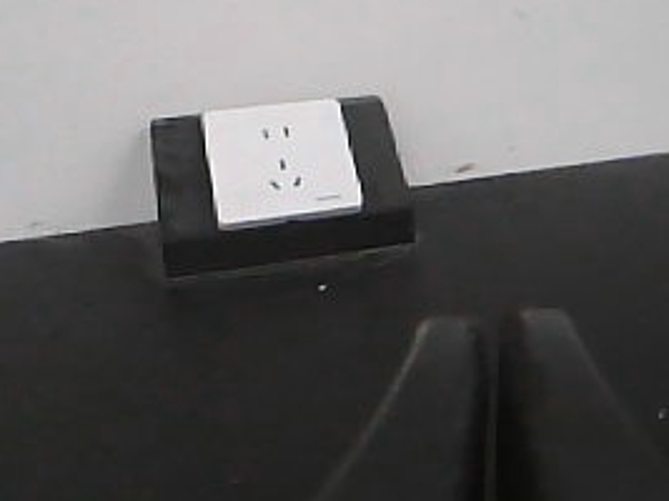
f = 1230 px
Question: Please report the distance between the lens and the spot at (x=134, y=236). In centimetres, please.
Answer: I'd estimate 80.9 cm.

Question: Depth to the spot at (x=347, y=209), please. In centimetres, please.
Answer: That's 75.2 cm.

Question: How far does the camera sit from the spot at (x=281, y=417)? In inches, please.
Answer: Depth: 23.5 in.

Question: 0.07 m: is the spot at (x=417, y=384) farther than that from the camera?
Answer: yes

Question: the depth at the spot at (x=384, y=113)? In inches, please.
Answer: 31.7 in, roughly.

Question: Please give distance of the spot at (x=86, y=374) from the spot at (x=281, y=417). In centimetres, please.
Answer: Straight line: 11.1 cm.

